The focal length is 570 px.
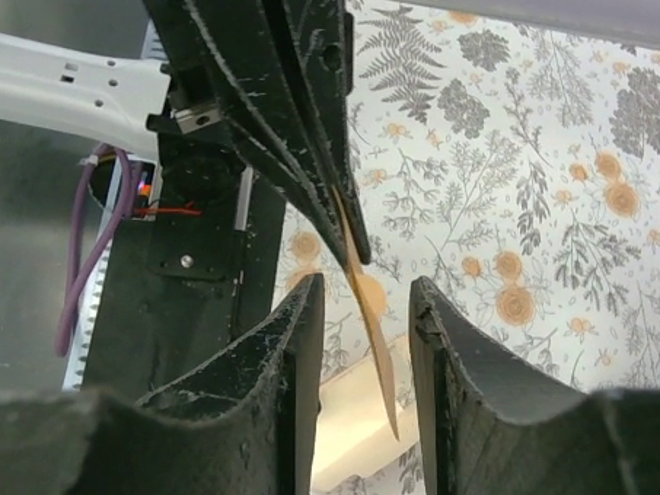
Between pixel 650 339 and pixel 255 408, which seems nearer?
pixel 255 408

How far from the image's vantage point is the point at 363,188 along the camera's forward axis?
572mm

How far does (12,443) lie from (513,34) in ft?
2.345

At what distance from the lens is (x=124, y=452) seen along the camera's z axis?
0.135ft

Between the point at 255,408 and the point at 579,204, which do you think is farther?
the point at 579,204

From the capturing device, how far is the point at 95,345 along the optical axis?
49.7cm

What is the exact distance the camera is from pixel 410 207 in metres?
0.569

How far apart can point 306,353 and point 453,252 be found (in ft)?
1.513

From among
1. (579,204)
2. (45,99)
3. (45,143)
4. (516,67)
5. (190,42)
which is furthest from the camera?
(516,67)

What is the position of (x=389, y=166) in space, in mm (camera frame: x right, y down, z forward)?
(62, -83, 582)

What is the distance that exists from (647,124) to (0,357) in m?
0.695

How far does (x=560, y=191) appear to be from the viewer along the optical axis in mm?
593

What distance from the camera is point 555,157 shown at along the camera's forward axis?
0.605m

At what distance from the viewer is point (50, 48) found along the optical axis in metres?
0.409

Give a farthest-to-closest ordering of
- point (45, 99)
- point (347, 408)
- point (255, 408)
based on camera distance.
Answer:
point (347, 408)
point (45, 99)
point (255, 408)

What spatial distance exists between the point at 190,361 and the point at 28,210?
7.91 inches

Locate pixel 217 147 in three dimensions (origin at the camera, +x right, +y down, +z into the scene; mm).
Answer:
(-81, -73, 421)

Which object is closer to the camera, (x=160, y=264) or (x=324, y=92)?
(x=324, y=92)

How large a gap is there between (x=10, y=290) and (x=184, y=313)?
14.5 centimetres

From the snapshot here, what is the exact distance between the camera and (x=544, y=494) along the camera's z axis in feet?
0.165

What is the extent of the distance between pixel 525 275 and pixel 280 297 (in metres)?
0.242

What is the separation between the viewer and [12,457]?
0.110 feet

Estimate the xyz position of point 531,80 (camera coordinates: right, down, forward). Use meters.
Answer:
(0.232, -0.193, 0.635)
